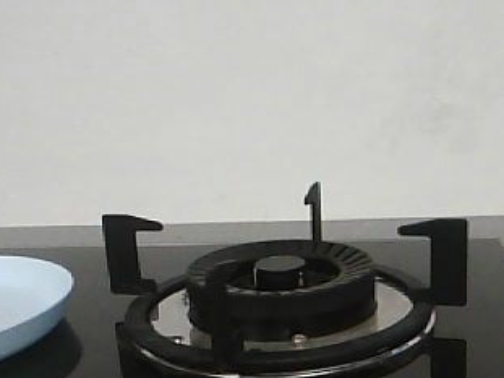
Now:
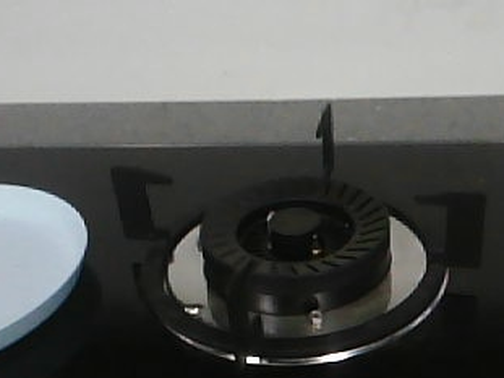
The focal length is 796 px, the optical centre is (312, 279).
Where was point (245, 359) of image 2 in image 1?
[227, 376]
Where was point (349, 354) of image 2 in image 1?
[334, 369]
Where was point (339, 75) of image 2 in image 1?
[330, 198]
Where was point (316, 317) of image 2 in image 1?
[300, 339]
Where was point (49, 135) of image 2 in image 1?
[48, 245]
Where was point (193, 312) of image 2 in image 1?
[175, 341]
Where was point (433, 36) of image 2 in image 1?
[417, 161]
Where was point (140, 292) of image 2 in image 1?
[121, 334]
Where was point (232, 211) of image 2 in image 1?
[219, 260]
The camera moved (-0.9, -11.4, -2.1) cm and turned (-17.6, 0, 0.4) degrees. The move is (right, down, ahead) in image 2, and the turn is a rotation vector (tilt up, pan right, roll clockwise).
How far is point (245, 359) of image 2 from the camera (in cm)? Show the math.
In image 1: (227, 376)
Lens distortion: small
With the camera's turn undone = (227, 376) rotated by (17.6, 0, -0.4) degrees = (226, 130)
Disparity in y = 130 - 359 = -229 px
Pixels from centre = 130 - 279 = -149 px
Depth = (focal length * move down - pixels from centre * move ahead) / disparity = (796 * (-11.4) - (-149) * (-2.1)) / (-229) = (-9074.4 - 312.9) / (-229) = -9387.3 / (-229) = 41.0 cm
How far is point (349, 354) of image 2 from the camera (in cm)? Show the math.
In image 1: (334, 369)
Lens distortion: small
With the camera's turn undone = (334, 369) rotated by (17.6, 0, -0.4) degrees = (334, 122)
Disparity in y = 122 - 354 = -232 px
Pixels from centre = 122 - 279 = -157 px
Depth = (focal length * move down - pixels from centre * move ahead) / disparity = (796 * (-11.4) - (-157) * (-2.1)) / (-232) = (-9074.4 - 329.7) / (-232) = -9404.1 / (-232) = 40.5 cm
